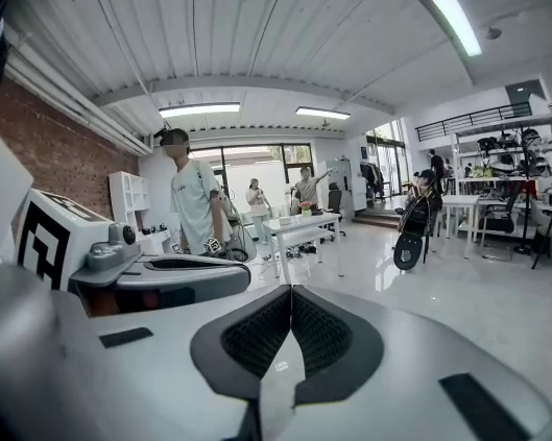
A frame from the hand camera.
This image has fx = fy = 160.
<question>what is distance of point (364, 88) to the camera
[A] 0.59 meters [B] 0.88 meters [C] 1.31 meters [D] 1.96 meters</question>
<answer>D</answer>
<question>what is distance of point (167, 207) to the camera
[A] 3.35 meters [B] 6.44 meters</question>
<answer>A</answer>
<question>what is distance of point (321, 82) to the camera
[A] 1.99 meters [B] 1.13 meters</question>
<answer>A</answer>
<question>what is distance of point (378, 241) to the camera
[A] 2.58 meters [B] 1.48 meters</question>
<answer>A</answer>
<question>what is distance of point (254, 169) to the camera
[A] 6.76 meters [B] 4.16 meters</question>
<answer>B</answer>
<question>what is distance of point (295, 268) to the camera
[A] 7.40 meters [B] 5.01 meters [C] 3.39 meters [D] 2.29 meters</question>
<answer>D</answer>
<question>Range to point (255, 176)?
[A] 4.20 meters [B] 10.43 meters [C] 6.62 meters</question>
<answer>A</answer>
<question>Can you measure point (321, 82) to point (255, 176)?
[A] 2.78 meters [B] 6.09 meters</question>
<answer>A</answer>
